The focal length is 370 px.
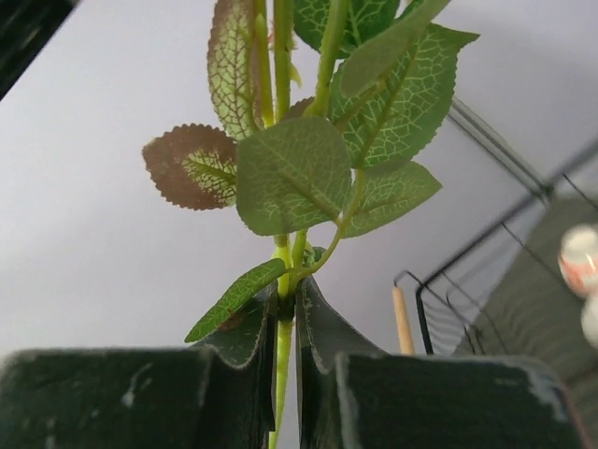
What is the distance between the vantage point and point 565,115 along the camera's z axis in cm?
60.3

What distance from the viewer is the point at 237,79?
100 mm

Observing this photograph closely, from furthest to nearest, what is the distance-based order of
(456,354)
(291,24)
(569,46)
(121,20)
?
(456,354), (121,20), (569,46), (291,24)

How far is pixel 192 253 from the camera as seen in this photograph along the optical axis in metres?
0.68

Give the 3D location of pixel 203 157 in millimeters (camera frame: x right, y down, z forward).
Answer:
(-24, -18, 92)

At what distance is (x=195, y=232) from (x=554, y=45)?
2.091ft

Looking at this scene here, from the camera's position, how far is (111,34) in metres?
0.63

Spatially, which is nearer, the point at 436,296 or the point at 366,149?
the point at 366,149

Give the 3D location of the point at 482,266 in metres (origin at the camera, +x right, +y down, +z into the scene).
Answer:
(0.389, 0.081, 0.771)

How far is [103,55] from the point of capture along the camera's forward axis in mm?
628

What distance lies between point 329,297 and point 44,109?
611 mm

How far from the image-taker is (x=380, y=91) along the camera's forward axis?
102 millimetres

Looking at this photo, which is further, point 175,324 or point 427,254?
point 427,254

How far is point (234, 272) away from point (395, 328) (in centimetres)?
35.3

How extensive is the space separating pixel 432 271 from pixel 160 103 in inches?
24.60

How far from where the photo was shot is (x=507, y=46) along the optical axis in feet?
1.85

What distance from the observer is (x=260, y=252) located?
2.291 ft

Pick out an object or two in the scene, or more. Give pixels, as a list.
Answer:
- flower stem (282, 375)
